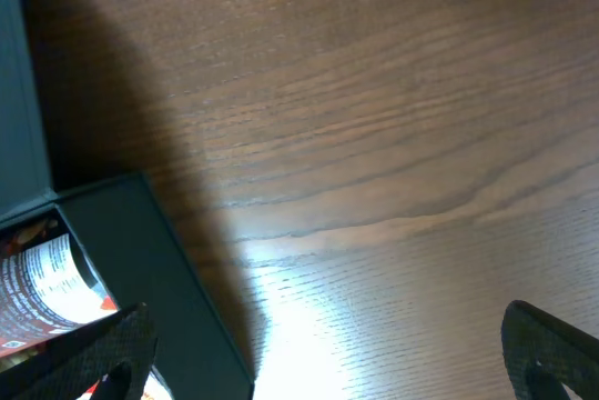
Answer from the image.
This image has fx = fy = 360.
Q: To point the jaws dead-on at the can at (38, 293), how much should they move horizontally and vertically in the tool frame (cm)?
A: 14.2 to the left and 4.6 down
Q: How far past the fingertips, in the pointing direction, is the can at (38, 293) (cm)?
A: 6.9
